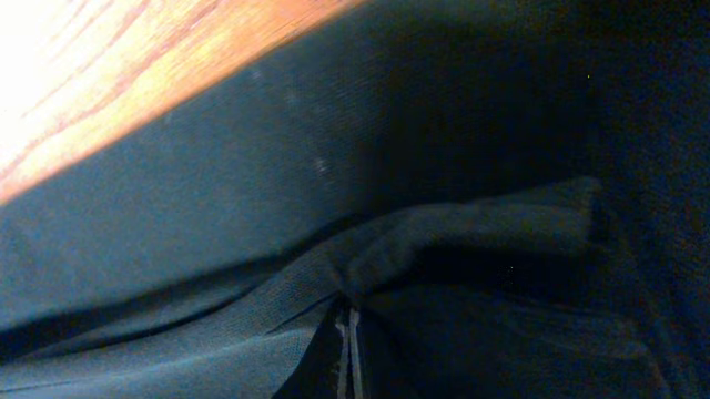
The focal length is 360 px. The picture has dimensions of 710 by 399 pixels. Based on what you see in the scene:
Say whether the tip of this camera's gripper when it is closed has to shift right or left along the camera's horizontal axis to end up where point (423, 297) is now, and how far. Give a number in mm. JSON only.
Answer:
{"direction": "right", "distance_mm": 21}

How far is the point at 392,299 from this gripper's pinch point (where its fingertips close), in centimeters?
1.8

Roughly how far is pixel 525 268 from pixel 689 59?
0.184ft

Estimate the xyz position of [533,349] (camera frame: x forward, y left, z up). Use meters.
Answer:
(0.098, -0.050, -0.042)

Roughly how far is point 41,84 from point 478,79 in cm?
17.2

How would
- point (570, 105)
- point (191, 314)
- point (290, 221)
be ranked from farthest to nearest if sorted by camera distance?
1. point (191, 314)
2. point (290, 221)
3. point (570, 105)

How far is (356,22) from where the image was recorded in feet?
0.292

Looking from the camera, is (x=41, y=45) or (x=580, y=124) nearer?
(x=580, y=124)

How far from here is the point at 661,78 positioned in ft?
0.245

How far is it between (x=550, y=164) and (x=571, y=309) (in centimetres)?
3.9

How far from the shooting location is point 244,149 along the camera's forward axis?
0.113 metres

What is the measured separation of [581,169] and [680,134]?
0.063 feet

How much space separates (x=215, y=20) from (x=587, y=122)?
10.2 centimetres

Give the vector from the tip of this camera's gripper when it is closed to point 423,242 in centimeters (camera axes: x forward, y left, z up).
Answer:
(0.3, -2.0, 2.3)

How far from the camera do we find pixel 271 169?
0.112m

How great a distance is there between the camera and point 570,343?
3.75 inches

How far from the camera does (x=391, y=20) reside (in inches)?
3.40

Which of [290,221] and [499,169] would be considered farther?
[290,221]

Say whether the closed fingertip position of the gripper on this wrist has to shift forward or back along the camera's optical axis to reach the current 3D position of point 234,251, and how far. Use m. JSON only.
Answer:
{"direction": "forward", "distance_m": 0.032}

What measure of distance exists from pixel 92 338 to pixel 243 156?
127 mm

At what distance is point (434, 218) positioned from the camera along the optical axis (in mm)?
97

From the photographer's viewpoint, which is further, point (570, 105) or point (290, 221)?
point (290, 221)

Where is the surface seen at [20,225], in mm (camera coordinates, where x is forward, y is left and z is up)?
(167, 155, -13)

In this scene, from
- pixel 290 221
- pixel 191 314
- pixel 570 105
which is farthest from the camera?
pixel 191 314

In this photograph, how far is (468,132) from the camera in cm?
9.0

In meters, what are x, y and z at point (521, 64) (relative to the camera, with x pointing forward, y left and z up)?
(0.081, -0.038, 0.030)

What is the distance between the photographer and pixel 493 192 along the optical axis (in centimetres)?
9.2
